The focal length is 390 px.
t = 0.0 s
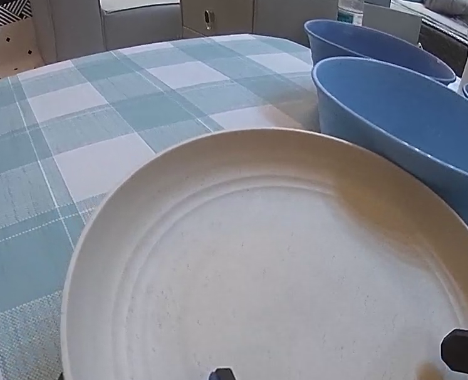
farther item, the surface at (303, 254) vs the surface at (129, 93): the surface at (129, 93)
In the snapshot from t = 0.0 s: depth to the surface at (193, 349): 129 mm
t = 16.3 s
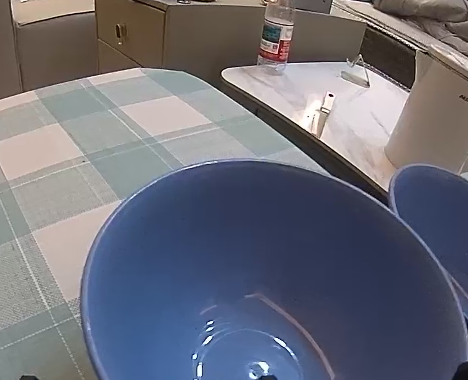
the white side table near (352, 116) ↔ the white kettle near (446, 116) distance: 239 mm
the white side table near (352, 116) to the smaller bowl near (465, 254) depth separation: 476 mm
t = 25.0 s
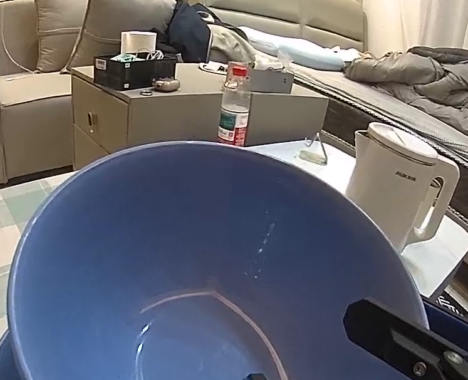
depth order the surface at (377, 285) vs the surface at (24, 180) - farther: the surface at (24, 180)
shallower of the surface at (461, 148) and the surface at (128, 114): the surface at (128, 114)
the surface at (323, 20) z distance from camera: 2829 mm
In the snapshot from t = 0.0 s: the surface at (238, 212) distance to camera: 182 mm
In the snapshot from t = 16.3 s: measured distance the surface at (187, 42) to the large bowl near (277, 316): 724 mm
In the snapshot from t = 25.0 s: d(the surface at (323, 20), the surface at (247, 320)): 3094 mm
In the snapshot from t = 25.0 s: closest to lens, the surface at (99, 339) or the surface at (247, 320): the surface at (99, 339)
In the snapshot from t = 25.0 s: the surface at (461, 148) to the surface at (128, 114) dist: 1211 mm
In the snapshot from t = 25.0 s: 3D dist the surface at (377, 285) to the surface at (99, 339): 131 mm
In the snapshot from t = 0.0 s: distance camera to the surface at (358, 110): 299 mm
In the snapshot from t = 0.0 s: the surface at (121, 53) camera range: 515 mm
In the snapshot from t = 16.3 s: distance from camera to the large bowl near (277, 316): 212 mm
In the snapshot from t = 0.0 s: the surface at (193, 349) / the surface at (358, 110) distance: 241 mm
